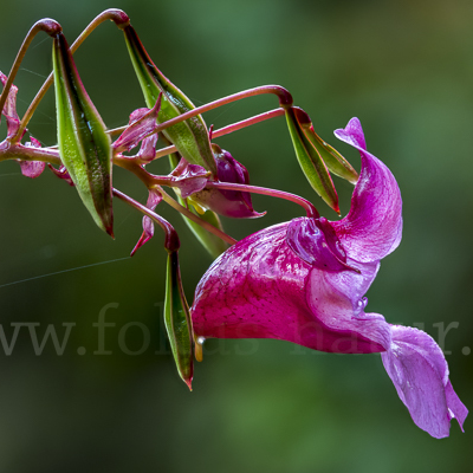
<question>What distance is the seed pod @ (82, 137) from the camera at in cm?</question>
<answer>9.7 cm</answer>
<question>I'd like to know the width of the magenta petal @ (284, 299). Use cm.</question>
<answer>1.3 cm</answer>
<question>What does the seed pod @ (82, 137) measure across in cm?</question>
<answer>0.5 cm</answer>
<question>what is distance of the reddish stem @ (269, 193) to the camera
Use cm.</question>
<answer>11.1 cm</answer>
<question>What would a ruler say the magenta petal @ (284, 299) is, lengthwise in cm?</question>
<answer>2.2 cm</answer>
